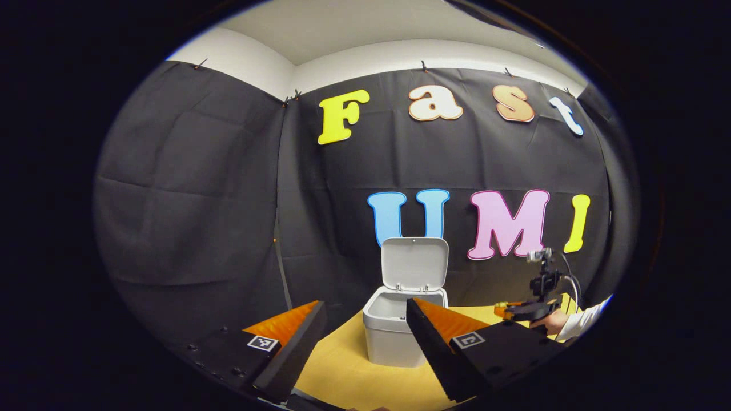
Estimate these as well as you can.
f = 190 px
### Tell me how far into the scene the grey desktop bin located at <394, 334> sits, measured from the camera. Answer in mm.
Depth: 374 millimeters.

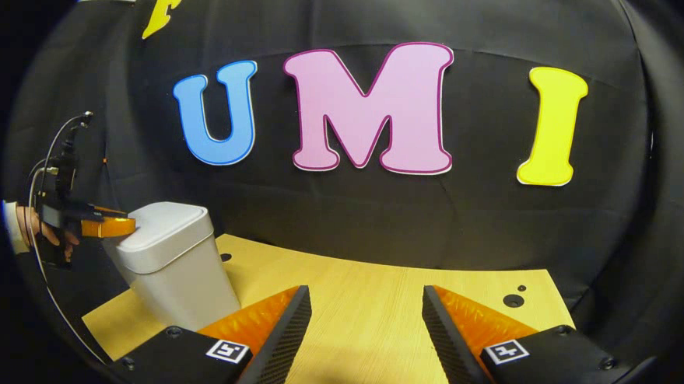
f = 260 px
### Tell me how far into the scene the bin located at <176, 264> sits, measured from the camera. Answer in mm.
Depth: 326 millimeters.

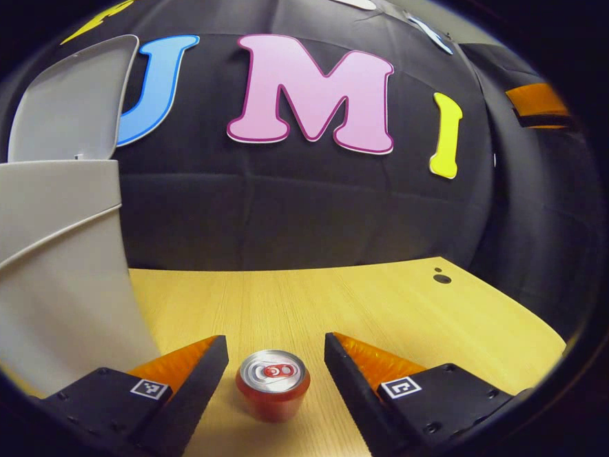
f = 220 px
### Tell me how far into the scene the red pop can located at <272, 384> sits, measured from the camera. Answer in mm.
Depth: 135 millimeters.

